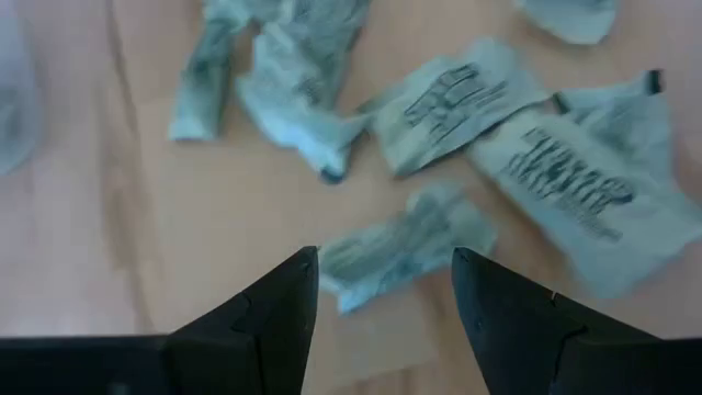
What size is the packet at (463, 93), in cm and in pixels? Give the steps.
True size ≈ 5.6 cm
Edges: (380, 140), (519, 63)
Size in pixels = √((519 - 380)² + (140 - 63)²) = 159 px
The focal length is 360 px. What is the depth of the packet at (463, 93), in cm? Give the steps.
Depth = focal length × true size / size in pixels = 360 × 5.6 / 159 = 12.7 cm
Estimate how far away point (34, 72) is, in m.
0.165
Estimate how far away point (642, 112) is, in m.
0.110
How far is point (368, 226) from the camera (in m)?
0.125
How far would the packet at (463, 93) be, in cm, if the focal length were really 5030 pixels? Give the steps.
Depth = focal length × true size / size in pixels = 5030 × 5.6 / 159 = 177.2 cm
